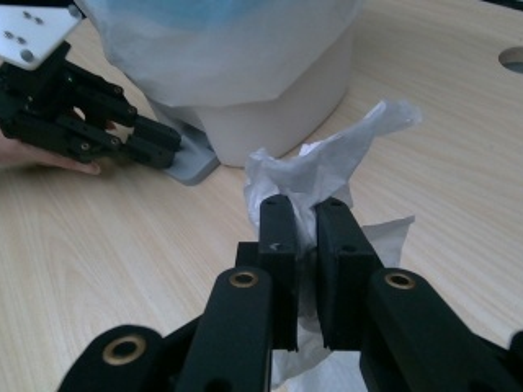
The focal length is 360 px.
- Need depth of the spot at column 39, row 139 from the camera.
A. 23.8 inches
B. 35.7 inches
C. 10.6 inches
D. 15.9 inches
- C
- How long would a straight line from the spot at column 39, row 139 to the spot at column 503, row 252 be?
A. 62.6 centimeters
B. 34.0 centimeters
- B
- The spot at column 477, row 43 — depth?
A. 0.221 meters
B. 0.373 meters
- B
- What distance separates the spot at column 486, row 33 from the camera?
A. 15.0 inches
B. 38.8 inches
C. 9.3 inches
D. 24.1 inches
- A
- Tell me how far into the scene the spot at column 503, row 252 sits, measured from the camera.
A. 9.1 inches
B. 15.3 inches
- A
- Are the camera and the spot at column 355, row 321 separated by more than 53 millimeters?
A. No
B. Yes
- B
